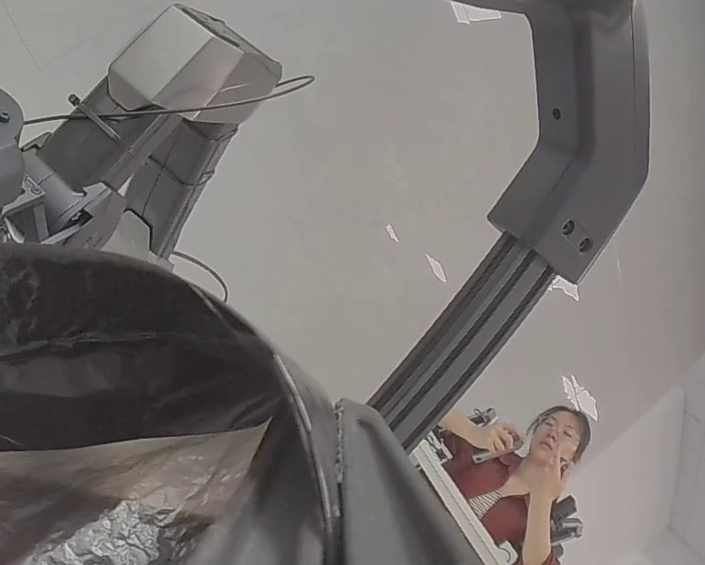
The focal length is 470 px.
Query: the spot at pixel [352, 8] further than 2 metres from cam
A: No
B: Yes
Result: A
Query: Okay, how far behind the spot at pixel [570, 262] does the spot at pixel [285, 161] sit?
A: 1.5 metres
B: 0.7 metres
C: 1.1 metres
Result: C
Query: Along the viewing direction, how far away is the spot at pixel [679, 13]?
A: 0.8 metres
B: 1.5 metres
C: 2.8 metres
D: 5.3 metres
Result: B
